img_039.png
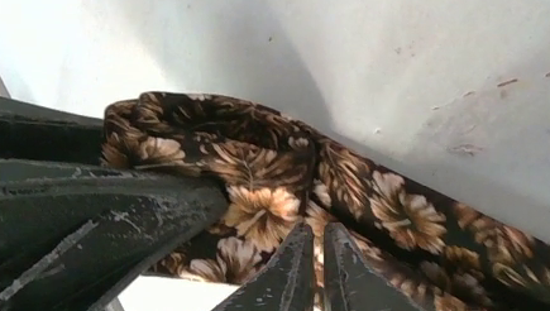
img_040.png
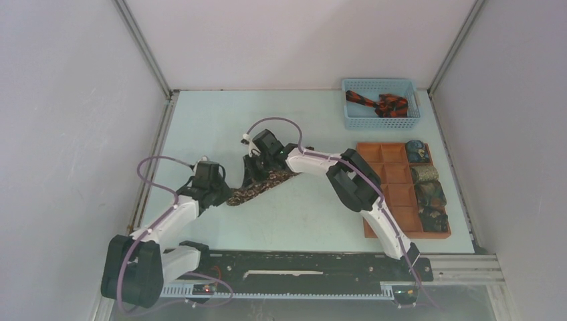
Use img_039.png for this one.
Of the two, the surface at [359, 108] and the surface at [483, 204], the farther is the surface at [359, 108].
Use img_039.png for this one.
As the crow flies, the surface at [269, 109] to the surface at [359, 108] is 3 cm.
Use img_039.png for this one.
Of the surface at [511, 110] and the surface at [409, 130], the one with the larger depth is the surface at [409, 130].
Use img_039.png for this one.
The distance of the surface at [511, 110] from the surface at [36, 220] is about 12 cm.
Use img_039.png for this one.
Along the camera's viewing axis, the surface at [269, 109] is 17 cm out.
